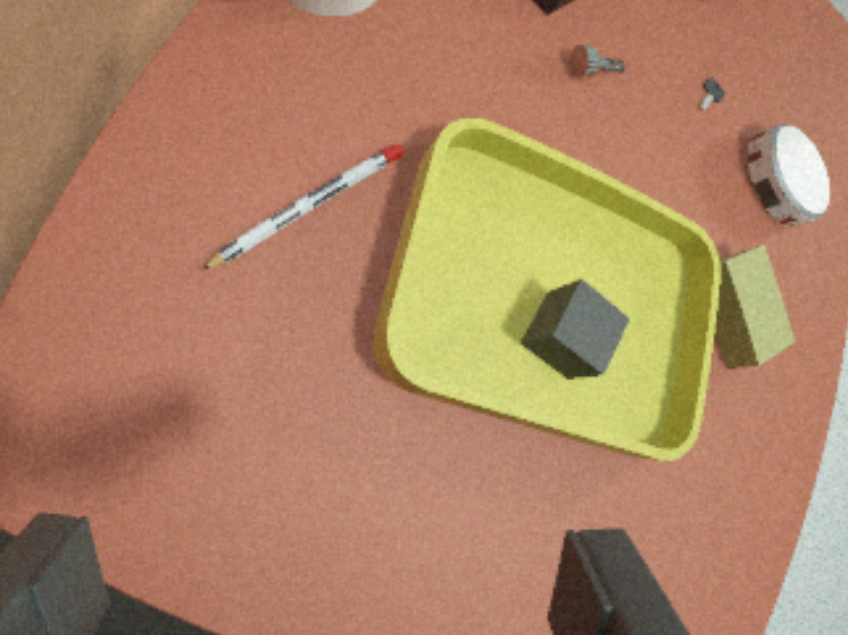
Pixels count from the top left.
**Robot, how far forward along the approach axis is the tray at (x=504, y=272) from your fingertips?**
24.3 centimeters

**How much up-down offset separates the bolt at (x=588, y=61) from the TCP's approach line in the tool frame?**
Up: 16.5 centimeters

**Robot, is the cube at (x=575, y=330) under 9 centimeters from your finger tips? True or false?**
False

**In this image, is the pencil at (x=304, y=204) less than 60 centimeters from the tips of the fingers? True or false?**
True

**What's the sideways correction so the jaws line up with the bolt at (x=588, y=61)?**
Right: 15.3 centimeters

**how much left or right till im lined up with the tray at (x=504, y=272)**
Right: 8.4 centimeters

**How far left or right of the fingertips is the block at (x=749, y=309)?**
Right: 26.5 centimeters

